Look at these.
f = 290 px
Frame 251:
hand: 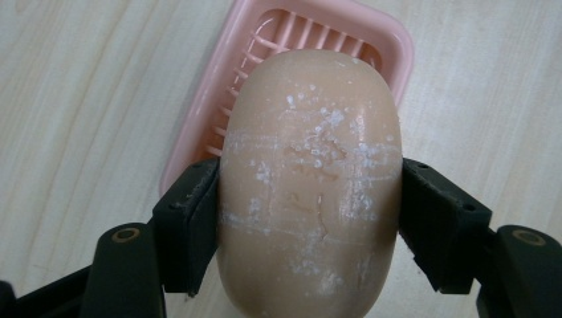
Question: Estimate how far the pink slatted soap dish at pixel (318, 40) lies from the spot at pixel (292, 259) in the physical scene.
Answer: 11.3 cm

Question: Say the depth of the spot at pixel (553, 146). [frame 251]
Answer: 16.0 cm

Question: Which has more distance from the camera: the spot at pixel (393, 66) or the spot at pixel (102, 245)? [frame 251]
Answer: the spot at pixel (393, 66)

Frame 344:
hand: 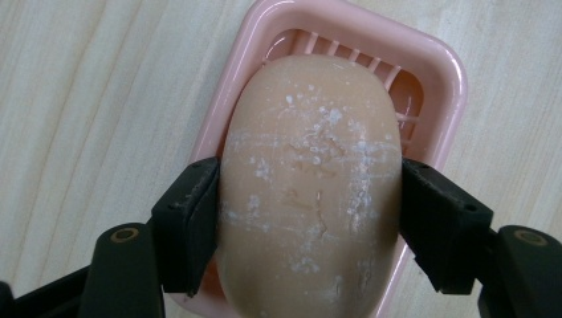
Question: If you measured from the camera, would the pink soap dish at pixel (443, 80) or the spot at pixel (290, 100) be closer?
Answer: the spot at pixel (290, 100)

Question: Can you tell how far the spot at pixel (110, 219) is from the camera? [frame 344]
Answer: 13.3 cm

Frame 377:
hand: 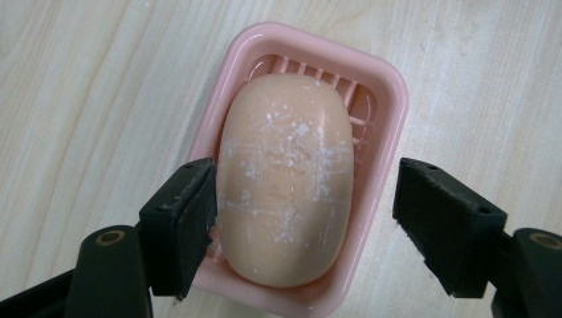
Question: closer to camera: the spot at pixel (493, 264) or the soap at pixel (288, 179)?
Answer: the spot at pixel (493, 264)

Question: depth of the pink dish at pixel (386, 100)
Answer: 13.6 cm

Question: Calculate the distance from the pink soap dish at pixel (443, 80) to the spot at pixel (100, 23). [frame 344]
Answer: 15.0 cm

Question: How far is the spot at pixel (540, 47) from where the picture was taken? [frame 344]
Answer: 13.5 cm

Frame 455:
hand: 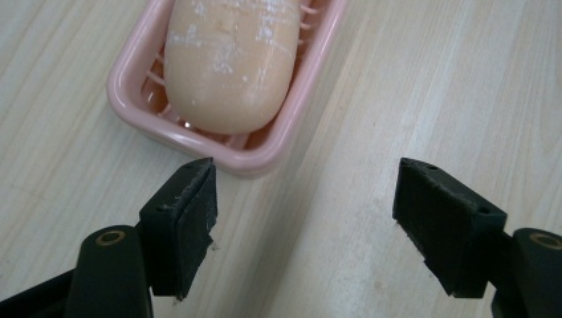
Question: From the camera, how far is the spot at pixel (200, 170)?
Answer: 8.6 cm

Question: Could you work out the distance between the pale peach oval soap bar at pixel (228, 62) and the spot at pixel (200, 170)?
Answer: 5.4 cm

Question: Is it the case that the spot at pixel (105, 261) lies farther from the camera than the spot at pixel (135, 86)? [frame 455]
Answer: no

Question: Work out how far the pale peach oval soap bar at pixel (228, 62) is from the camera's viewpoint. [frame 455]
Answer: 11.8 cm

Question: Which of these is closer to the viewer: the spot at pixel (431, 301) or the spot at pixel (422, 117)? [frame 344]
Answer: the spot at pixel (422, 117)

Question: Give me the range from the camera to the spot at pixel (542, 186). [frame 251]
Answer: 15.9 cm

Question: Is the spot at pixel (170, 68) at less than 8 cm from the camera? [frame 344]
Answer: no

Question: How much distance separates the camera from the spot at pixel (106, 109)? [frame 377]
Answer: 15.8 cm

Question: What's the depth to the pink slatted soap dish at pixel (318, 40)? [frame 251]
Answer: 14.6 cm

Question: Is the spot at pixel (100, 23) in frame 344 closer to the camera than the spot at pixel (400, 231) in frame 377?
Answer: yes

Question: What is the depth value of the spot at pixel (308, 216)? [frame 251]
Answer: 7.4 cm

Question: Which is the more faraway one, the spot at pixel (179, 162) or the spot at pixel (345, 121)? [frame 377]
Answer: the spot at pixel (179, 162)

